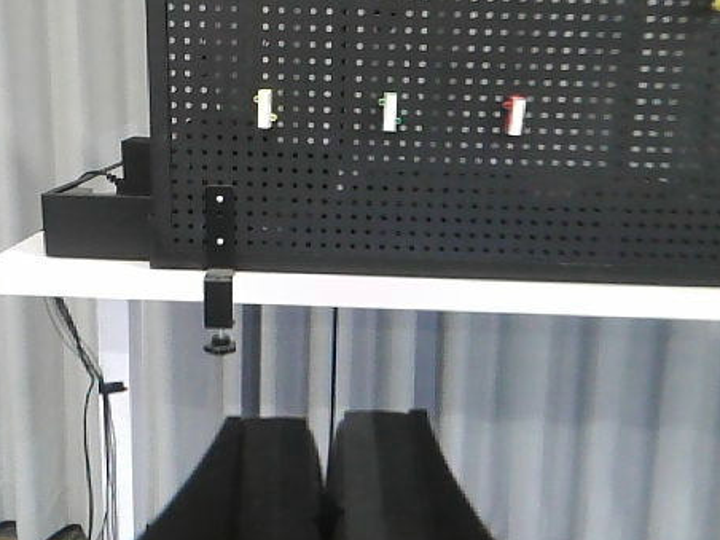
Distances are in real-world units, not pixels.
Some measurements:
Prompt: Measure how far the spot at pixel column 37, row 378 and the spot at pixel column 23, row 209 are from each other. Round it.
Response: 36 cm

Prompt: Compute the depth of the spot at pixel column 37, row 378 in camera coordinates. Round it.
Response: 165 cm

Prompt: Is the spot at pixel column 308, row 399 further back in the scene than the spot at pixel column 571, row 90? Reply YES or NO.
Response: YES

Prompt: Can you tell how far the spot at pixel column 23, row 209 is from the camera? Round it.
Response: 158 cm

Prompt: please estimate depth for the spot at pixel column 379, row 389
Round it.
Response: 162 cm

Prompt: If I'm looking through this camera, how far away is the spot at pixel column 373, row 147? Round it.
Response: 82 cm

Prompt: What is the depth value of the spot at pixel column 555, row 75? Round it.
Response: 81 cm

